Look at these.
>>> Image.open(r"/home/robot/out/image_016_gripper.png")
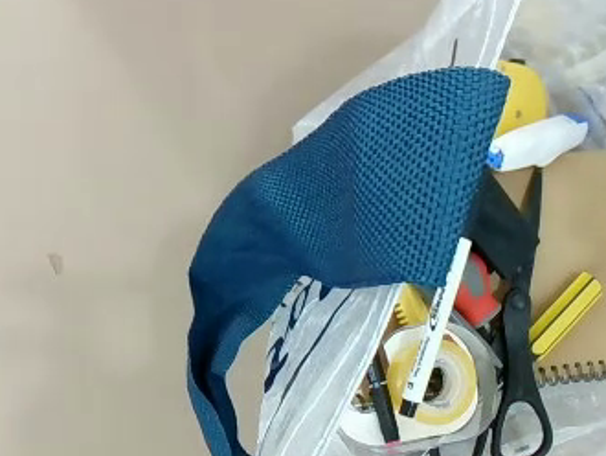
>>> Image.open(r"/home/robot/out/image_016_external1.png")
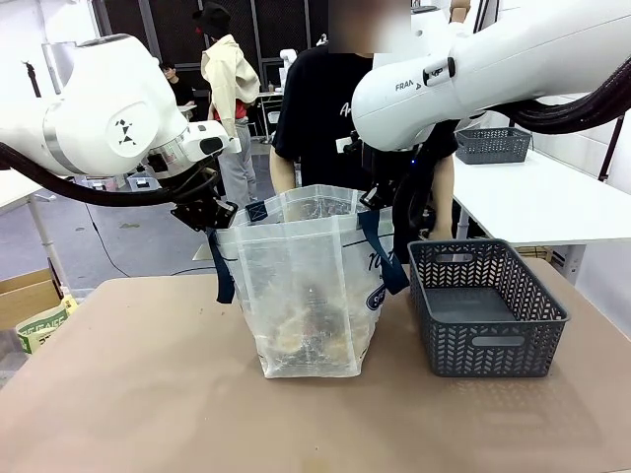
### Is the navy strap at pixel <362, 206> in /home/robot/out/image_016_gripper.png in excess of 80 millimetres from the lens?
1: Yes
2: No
1: Yes

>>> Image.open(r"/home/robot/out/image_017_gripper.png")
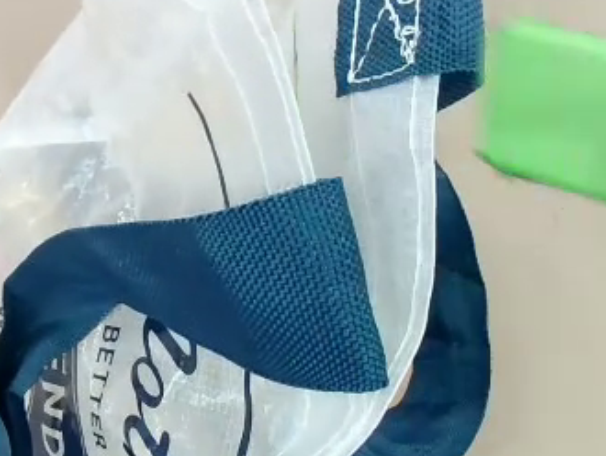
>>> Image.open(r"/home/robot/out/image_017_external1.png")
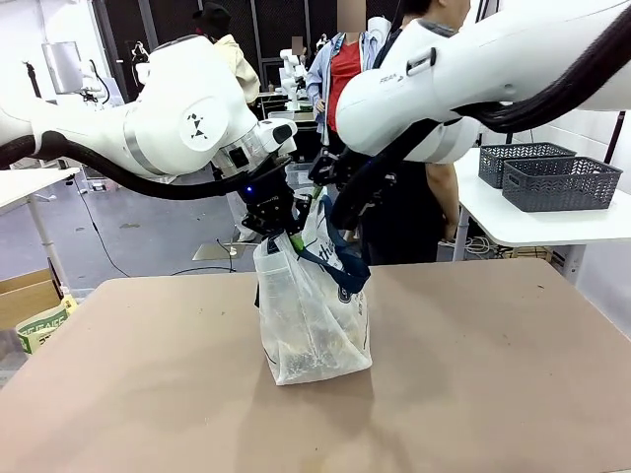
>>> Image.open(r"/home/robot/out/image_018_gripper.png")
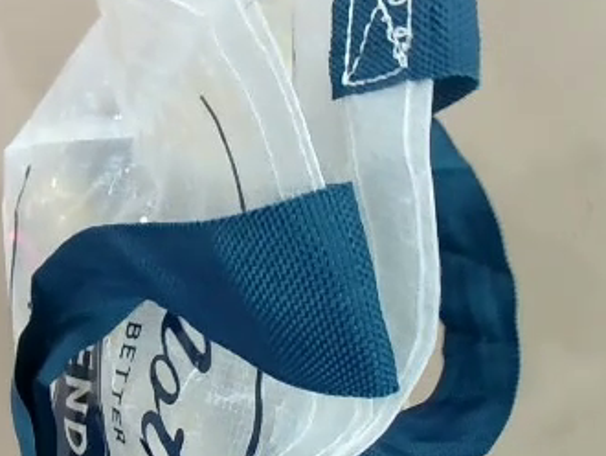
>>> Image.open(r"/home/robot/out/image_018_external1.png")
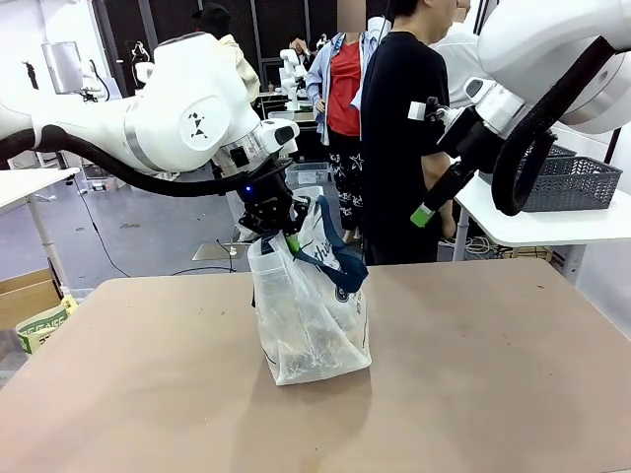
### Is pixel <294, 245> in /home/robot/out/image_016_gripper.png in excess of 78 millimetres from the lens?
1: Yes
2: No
1: Yes

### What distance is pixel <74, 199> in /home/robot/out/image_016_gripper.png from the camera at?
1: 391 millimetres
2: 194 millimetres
1: 391 millimetres

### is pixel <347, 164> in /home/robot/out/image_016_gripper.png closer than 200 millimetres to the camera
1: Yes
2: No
1: Yes

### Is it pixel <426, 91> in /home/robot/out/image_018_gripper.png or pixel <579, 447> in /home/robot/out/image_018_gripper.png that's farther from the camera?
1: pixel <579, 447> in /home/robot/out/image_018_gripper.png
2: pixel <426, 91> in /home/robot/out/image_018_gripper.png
1: pixel <579, 447> in /home/robot/out/image_018_gripper.png

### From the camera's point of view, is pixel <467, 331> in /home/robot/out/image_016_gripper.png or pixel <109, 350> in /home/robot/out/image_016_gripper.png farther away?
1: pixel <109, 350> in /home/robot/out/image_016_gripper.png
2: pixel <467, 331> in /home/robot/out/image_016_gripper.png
1: pixel <109, 350> in /home/robot/out/image_016_gripper.png

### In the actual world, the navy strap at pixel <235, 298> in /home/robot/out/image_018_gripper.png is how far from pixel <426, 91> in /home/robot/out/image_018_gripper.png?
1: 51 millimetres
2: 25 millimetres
1: 51 millimetres

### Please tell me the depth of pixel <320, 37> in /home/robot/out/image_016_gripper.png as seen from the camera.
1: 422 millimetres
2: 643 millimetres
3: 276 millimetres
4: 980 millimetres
1: 422 millimetres

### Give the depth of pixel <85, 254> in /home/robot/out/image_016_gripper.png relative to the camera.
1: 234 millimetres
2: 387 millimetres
2: 387 millimetres

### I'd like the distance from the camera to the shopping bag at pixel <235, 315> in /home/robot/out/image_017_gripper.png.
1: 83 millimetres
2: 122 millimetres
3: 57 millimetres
2: 122 millimetres

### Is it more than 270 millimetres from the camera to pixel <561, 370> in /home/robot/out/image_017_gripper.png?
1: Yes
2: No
1: Yes

